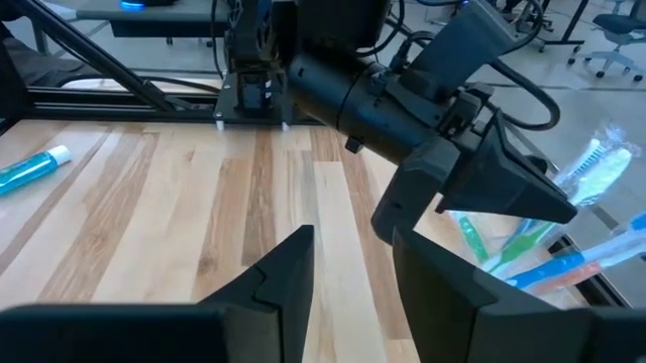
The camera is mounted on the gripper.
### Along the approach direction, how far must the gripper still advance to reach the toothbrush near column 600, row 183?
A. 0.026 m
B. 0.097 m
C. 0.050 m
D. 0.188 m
B. 0.097 m

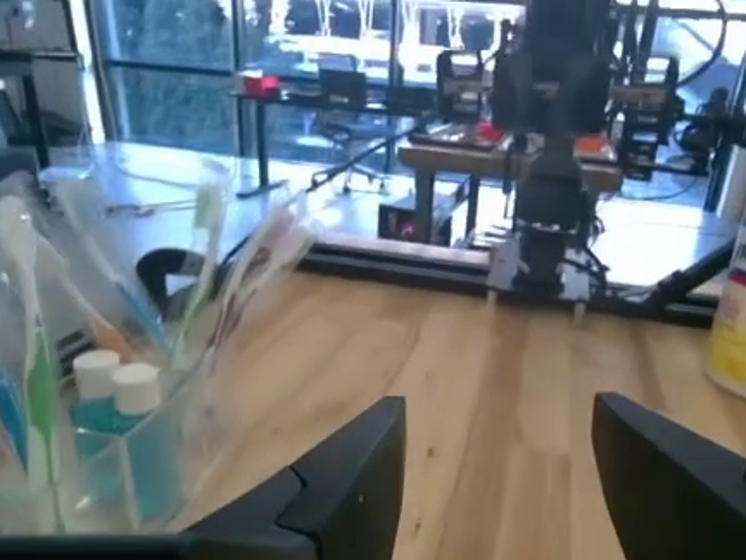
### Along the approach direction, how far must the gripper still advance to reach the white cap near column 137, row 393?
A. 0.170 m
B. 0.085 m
A. 0.170 m

